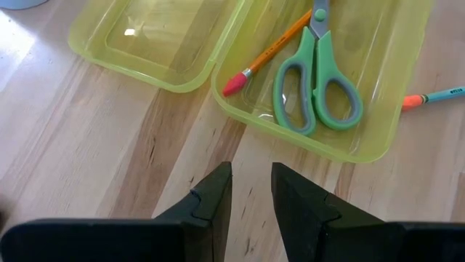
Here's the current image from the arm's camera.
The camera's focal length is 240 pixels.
To measure how far the scissors is from the gripper, holding the tape's zero end at the gripper, which way would the tape run as seen from the camera, left or right?
A: right
B: left
=> A
Where would you grab the scissors, its right or left side, to pull it out toward the nearest side edge of the image?
A: right
B: left
=> A
